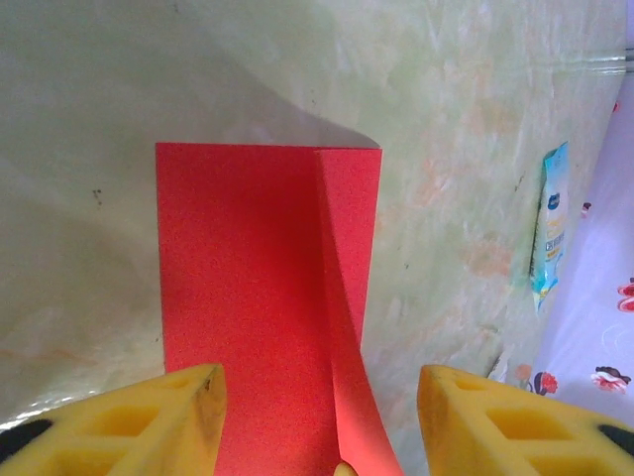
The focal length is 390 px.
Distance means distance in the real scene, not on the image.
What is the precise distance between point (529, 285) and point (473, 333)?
168mm

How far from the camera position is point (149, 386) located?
0.254 feet

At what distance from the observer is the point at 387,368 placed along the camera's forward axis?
221 mm

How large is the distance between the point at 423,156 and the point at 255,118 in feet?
0.35

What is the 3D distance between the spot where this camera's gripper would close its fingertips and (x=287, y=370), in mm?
62

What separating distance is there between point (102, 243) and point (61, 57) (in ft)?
0.13

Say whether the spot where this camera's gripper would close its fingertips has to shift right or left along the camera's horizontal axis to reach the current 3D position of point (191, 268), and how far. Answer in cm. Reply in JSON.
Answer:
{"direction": "left", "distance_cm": 3.7}

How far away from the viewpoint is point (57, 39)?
0.08m

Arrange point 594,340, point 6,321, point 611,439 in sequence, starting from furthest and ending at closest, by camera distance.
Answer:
point 594,340 > point 6,321 > point 611,439

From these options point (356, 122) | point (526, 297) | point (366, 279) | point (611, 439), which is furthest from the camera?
point (526, 297)

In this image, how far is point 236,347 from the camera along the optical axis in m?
0.13

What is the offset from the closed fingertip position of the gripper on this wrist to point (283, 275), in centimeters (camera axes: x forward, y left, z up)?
(4.2, 1.3, 1.7)

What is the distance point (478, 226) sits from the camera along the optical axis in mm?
279

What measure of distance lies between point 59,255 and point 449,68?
188 millimetres

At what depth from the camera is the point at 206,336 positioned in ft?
0.40

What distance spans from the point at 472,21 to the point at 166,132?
17.9cm

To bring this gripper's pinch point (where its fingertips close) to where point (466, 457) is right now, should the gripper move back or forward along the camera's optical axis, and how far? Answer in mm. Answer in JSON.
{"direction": "back", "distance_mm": 29}

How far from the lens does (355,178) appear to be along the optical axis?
0.16m

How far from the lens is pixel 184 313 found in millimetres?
113

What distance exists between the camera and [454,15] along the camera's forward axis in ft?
0.61

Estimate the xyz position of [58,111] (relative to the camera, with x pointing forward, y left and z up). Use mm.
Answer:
(80, 53, 26)

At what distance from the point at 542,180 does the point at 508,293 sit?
0.379 feet

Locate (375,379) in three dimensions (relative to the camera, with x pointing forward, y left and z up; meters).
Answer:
(0.213, -0.032, -0.077)

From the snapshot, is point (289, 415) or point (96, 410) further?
point (289, 415)

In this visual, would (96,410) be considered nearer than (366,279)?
Yes

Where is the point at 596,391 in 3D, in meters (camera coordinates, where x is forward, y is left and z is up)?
(0.587, -0.427, -0.234)

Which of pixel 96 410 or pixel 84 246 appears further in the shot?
pixel 84 246
